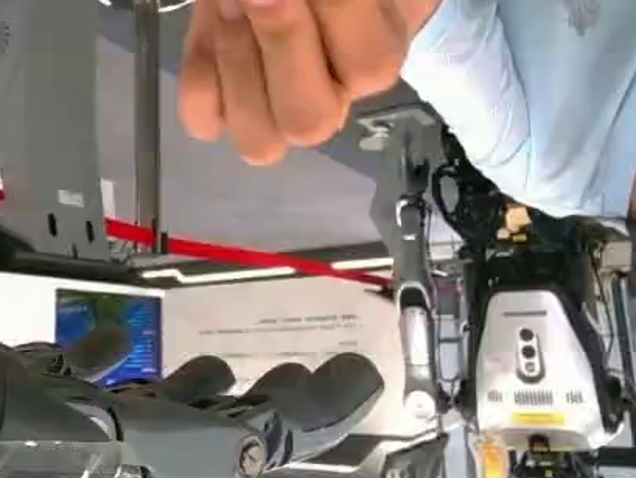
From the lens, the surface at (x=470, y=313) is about 74.7 in away.
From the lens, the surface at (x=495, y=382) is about 70.6 in away.
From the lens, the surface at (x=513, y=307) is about 70.5 in away.
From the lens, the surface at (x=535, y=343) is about 69.4 in away.
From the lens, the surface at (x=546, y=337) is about 69.2 in away.
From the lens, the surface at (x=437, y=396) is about 75.8 in away.
